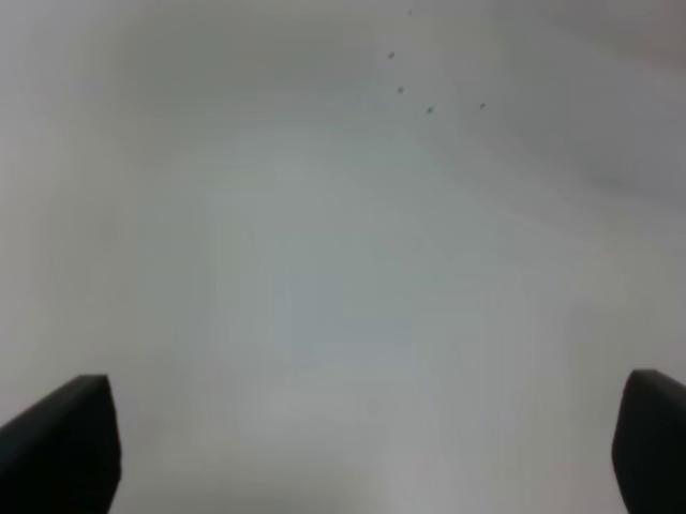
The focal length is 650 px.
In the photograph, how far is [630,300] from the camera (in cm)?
34.7

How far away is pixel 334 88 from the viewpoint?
36.8 centimetres

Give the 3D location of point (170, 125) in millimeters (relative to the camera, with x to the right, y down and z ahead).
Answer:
(-98, -73, 375)

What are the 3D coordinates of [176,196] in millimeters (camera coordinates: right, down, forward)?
(-94, -32, 372)

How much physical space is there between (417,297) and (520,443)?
0.306ft

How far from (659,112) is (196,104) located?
254 millimetres

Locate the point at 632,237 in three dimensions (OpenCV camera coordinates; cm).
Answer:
(15.4, -0.9, 34.9)

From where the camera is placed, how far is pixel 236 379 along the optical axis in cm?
36.1

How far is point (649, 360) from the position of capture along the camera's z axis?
0.344m

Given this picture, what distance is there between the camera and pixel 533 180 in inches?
13.98

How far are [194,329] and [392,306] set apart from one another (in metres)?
0.111

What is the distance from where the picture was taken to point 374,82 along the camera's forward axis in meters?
0.366

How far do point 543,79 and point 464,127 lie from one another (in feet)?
0.163

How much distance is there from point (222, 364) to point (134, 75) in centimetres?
17.4

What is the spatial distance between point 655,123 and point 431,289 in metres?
0.148

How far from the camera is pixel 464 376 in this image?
1.150 ft

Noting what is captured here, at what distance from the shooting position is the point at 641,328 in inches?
13.59

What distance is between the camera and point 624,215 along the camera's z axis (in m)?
0.350
